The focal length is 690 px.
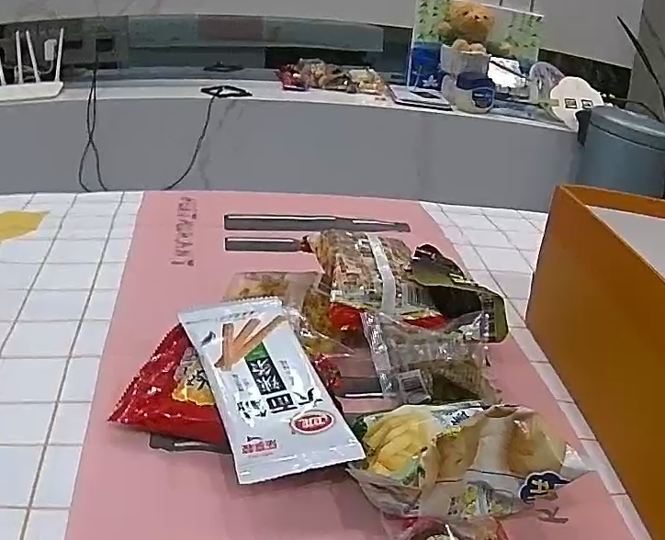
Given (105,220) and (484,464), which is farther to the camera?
(105,220)

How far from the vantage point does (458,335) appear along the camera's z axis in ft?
1.271

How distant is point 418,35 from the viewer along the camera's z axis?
1.824m

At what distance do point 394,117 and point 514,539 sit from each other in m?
1.451

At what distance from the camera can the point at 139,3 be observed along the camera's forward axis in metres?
1.680

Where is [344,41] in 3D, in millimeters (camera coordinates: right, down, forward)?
(46, -638, 1841)

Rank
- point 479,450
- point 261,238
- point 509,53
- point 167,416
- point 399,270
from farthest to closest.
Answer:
point 509,53 → point 261,238 → point 399,270 → point 167,416 → point 479,450

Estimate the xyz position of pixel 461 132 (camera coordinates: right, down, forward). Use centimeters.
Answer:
(32.9, -35.3, 170.4)

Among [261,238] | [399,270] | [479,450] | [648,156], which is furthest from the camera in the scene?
[648,156]

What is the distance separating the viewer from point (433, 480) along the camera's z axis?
27.7 cm

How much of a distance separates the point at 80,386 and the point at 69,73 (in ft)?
5.017

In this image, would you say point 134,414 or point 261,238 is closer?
point 134,414

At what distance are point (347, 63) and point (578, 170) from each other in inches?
27.50

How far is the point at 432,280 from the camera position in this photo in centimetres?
42.0

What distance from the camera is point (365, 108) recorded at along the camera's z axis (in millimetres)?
1647

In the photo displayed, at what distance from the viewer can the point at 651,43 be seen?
1.924m

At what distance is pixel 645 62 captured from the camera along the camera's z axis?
6.191 ft

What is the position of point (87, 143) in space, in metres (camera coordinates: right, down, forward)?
(-0.576, -0.320, 1.566)

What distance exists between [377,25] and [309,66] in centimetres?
23.0

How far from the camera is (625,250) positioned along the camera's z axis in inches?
14.79

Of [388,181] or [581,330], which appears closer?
[581,330]

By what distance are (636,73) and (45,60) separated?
68.11 inches

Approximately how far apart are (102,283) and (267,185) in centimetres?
121.4
